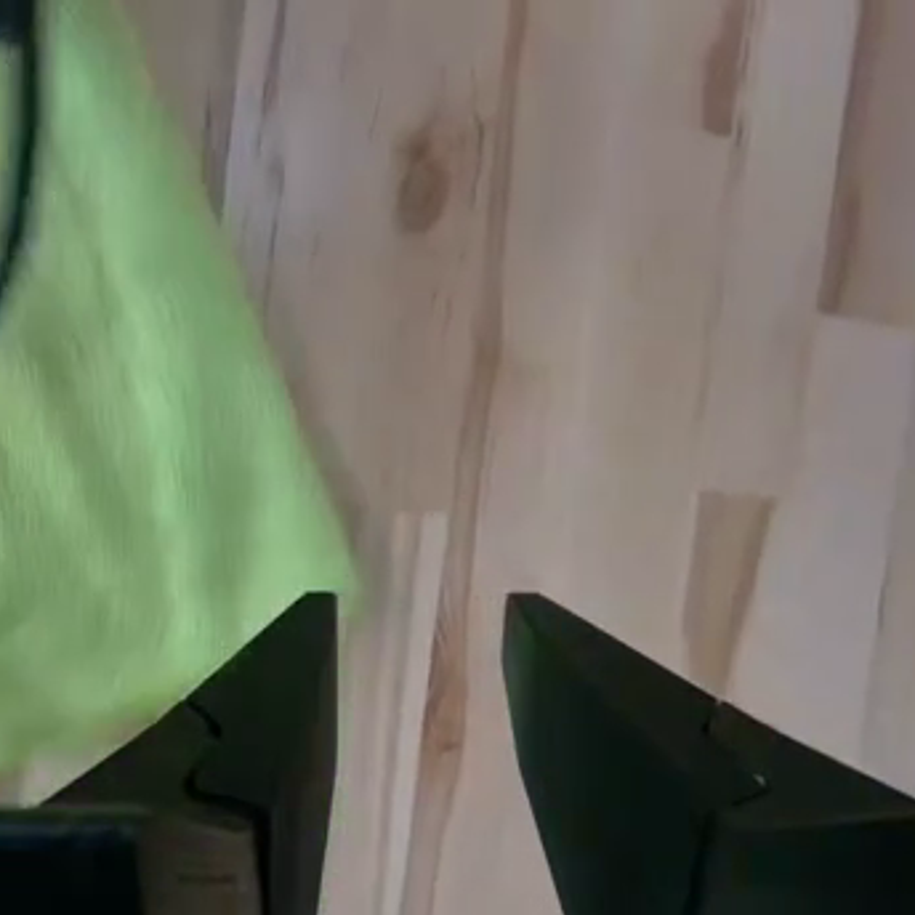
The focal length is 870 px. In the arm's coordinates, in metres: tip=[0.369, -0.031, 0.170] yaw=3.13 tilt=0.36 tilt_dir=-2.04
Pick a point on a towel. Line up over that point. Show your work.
Towel: pixel (6, 400)
Spot straight below the gripper: (297, 527)
Error right in the picture ≈ -0.092 m
Error up in the picture ≈ 0.042 m
Picture right, in the arm's axes = (cos(yaw), sin(yaw)) = (cos(3.13), sin(3.13)) = (-1.000, 0.012)
Picture up, in the arm's axes = (-sin(yaw), cos(yaw)) = (-0.012, -1.000)
Move = error right * picture right + error up * picture up = -0.092 * (-1.000, 0.012) + 0.042 * (-0.012, -1.000) = (0.091, -0.043) m
Target = tip + move = (0.369, -0.031) + (0.091, -0.043) = (0.460, -0.074) m
Distance to move = sqrt(0.091^2 + (-0.043)^2) = 0.101 m
Lined up before moving (within 0.02 m)? 0.101 >= 0.02, so no
